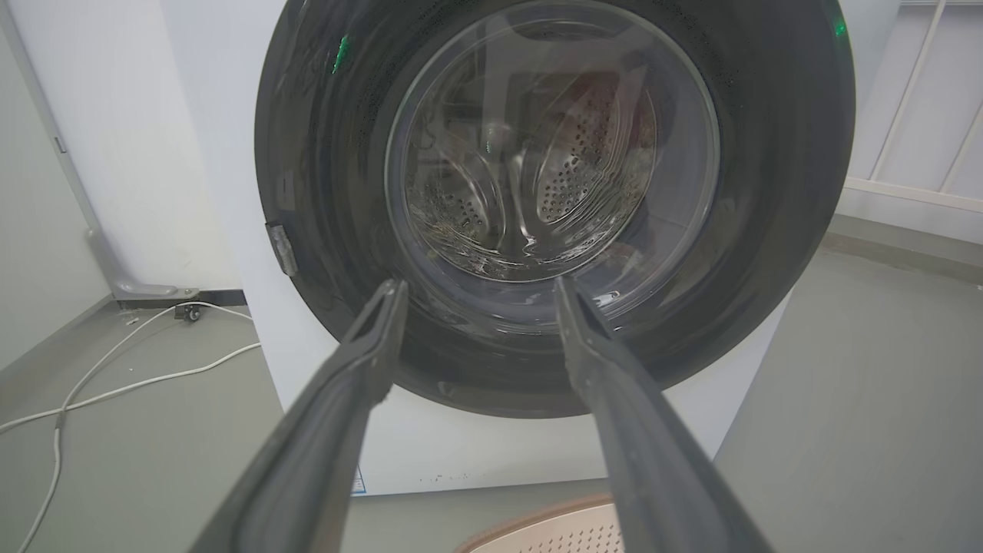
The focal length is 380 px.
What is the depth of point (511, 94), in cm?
35.0
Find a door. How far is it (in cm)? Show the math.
Location: (768, 191)
Endpoints: (263, 209), (834, 209)
Span in the image = 834 - 263 = 571 px
True span ≈ 49.2 cm
Depth = focal length × true span / span in the image = 380 × 49.2 / 571 = 32.7 cm
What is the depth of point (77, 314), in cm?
87.5
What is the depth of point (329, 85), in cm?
28.0
